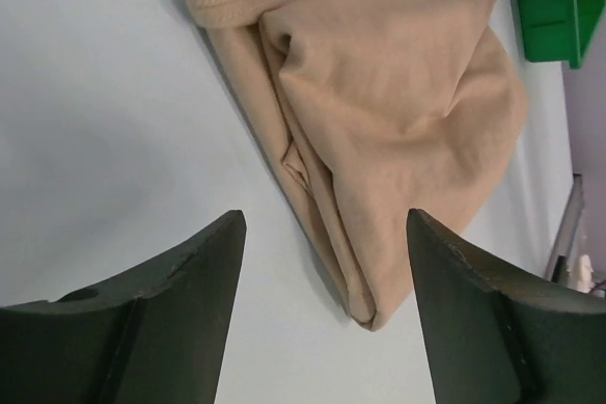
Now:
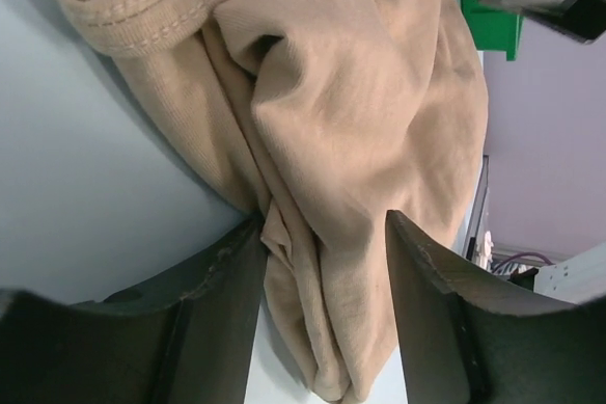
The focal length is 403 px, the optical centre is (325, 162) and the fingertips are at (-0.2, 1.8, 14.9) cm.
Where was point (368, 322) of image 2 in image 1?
[378, 242]
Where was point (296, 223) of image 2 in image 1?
[315, 156]
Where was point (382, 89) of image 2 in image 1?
[384, 82]
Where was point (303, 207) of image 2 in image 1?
[317, 143]
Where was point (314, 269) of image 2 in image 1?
[329, 193]
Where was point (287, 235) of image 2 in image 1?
[303, 165]
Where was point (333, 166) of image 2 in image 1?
[344, 125]
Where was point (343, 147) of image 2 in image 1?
[354, 115]
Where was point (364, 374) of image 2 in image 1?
[380, 288]
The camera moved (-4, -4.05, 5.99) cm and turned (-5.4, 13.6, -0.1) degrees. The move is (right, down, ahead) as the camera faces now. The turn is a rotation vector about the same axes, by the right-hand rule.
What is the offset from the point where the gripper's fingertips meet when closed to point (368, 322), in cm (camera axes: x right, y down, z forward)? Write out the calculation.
Match in image 1: (378, 242)
Lens distortion: small
With the camera's turn undone = (378, 242) rotated by (5.4, -13.6, 0.1) degrees = (282, 203)
Shift in y = 203 - 322 = -119 px
Pixels from centre = 203 - 162 = 41 px
Depth = (focal length × move down - pixels from centre × move ahead) / shift = (403 × (-4.05) - 41 × 5.99) / (-119) = (-1632.15 - 245.59) / (-119) = -1877.74 / (-119) = 15.8 cm
Right of the camera = (x - centre x) × depth / focal length = (368 - 325) × 15.8 / 403 = 1.7 cm
Down from the camera = (y - centre y) × depth / focal length = (322 - 162) × 15.8 / 403 = 6.3 cm
From the fingertips = (right, down, depth) - fingertips = (1.7, 6.3, 15.8) - (-0.2, 1.8, 14.9) = (1.9, 4.5, 0.9) cm
Between the fingers? no
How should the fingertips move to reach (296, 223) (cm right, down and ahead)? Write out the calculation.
Match in image 1: (315, 156)
Lens distortion: small
With the camera's turn undone = (315, 156) rotated by (5.4, -13.6, 0.1) degrees = (216, 117)
Shift in y = 117 - 223 = -106 px
Pixels from centre = 117 - 162 = -45 px
Depth = (focal length × move down - pixels from centre × move ahead) / shift = (403 × (-4.05) - (-45) × 5.99) / (-106) = (-1632.15 - (-269.55)) / (-106) = -1362.6 / (-106) = 12.9 cm
Right of the camera = (x - centre x) × depth / focal length = (296 - 325) × 12.9 / 403 = -0.9 cm
Down from the camera = (y - centre y) × depth / focal length = (223 - 162) × 12.9 / 403 = 2.0 cm
From the fingertips = (right, down, depth) - fingertips = (-0.9, 2.0, 12.9) - (-0.2, 1.8, 14.9) = (-0.7, 0.2, -2.0) cm
Between the fingers? maybe
